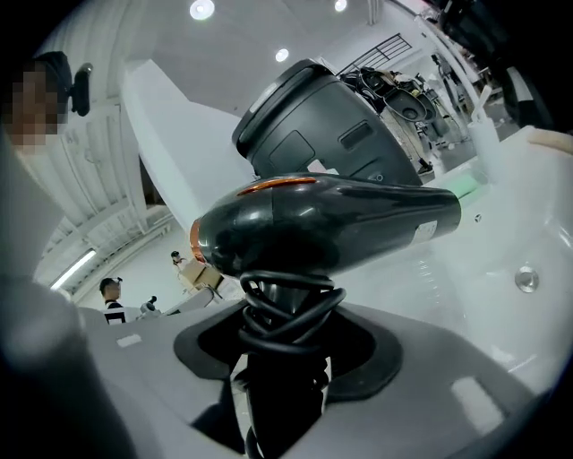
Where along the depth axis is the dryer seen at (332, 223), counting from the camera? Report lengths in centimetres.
8.1 cm
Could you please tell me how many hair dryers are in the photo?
One hair dryer
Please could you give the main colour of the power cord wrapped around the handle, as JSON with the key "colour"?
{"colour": "black"}
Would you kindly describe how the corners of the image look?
Dark, with heavy vignetting
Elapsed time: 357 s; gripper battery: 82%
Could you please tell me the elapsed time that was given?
The elapsed time given was 357 s.
